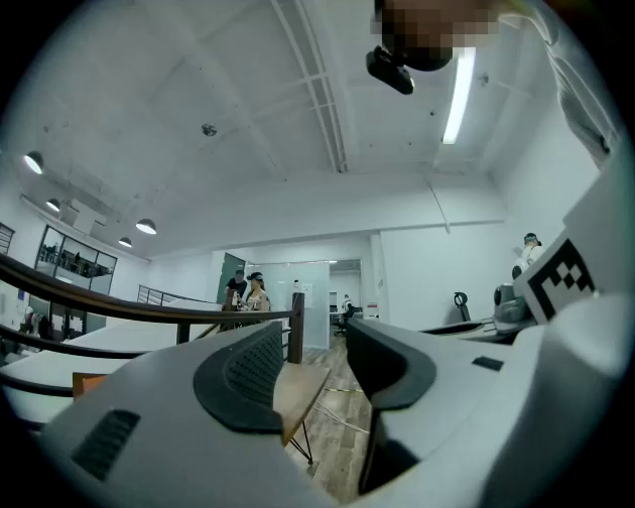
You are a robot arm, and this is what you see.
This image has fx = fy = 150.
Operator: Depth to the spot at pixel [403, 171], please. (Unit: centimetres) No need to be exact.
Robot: 249
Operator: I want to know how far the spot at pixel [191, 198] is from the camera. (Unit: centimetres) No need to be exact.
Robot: 310
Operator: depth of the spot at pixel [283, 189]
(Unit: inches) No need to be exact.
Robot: 111
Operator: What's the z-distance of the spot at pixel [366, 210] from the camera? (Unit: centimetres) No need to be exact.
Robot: 227
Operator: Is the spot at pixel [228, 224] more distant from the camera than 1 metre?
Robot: Yep
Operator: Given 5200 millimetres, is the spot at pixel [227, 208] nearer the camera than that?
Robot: Yep
